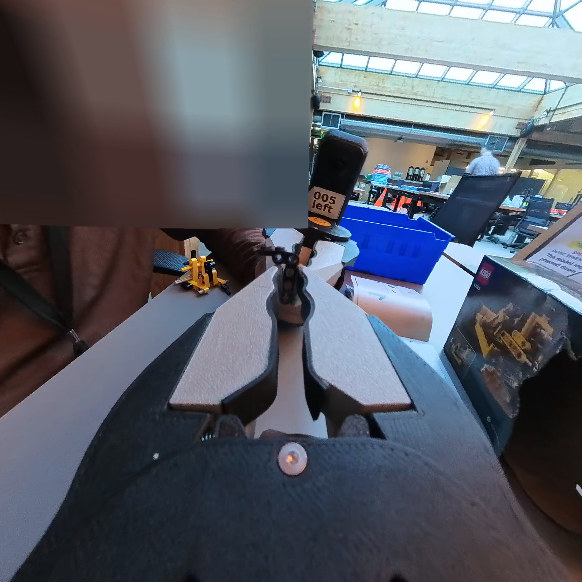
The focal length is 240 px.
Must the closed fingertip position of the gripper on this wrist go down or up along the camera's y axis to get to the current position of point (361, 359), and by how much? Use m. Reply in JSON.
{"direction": "down", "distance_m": 0.036}

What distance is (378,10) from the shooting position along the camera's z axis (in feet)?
12.308

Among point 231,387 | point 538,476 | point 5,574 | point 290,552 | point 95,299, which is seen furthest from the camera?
point 95,299

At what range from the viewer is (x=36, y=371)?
24.6cm

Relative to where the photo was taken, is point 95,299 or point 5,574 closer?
point 5,574

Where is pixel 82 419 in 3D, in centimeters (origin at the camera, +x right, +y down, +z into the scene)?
(-14.5, 9.0, 17.0)

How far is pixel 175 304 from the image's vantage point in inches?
12.23

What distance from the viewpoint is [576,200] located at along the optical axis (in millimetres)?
4466

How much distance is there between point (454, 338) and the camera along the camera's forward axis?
27.8 centimetres

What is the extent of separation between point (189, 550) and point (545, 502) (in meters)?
0.240

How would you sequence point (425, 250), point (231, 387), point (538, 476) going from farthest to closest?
point (425, 250) > point (538, 476) > point (231, 387)

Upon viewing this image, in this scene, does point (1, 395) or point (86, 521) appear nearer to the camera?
point (86, 521)

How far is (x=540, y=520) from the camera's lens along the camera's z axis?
0.504ft

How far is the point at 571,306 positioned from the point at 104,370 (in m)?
0.342

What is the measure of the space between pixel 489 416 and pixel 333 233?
0.206m

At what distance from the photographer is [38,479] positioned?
0.453 feet

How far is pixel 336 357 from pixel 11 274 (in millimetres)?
304

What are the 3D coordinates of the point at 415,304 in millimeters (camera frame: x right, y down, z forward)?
(163, 18, 320)

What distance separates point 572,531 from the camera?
0.149m

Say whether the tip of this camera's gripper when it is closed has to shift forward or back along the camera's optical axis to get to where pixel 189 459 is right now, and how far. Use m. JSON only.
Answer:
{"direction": "back", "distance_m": 0.103}

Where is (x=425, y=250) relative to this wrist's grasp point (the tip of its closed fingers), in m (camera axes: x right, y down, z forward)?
(0.244, -0.060, 0.288)

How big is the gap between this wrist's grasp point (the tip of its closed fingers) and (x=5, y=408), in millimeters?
295

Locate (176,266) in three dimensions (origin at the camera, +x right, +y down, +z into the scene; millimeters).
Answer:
(-246, -52, 524)

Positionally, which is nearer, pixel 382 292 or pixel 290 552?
pixel 290 552

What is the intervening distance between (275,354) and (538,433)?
20.3 centimetres

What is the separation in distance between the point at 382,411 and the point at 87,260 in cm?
35.4

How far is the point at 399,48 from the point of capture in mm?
3890
